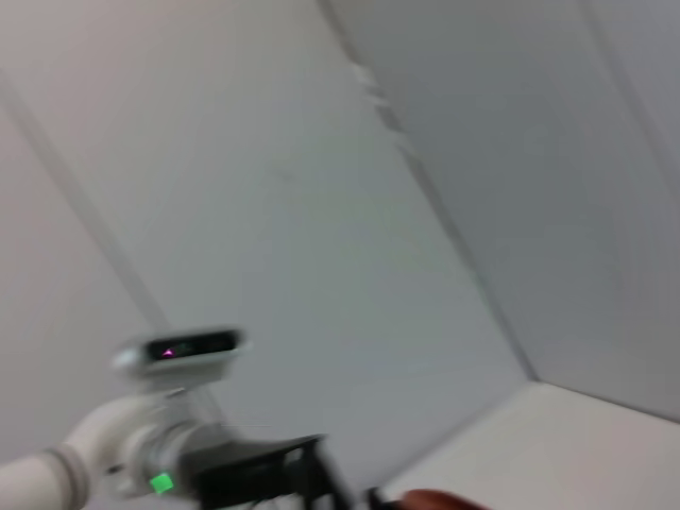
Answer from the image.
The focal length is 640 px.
[request] Please estimate how far pixel (x=29, y=81) lies from pixel (x=349, y=115). I need it in cm.
[reply] 40 centimetres
[request] Please estimate how far pixel (x=307, y=31) lies from pixel (x=262, y=206). I need it in cm.
[reply] 24 centimetres
[request] Please estimate how far pixel (x=279, y=45) lies from pixel (x=548, y=126). I need it in cm.
[reply] 39 centimetres
[request] Quick one: pixel (x=392, y=371) nearer the lens than pixel (x=29, y=81)? Reply YES or NO.
[reply] NO
[request] Out of pixel (x=548, y=126) and pixel (x=349, y=115), which one is the farther away?
[reply] Pixel (x=349, y=115)
[request] For this image, determine the depth of pixel (x=262, y=206). I need it in cm.
[reply] 85 centimetres
[request] What depth would a depth sensor at the camera report for pixel (x=279, y=45) in cm?
[reply] 86 centimetres
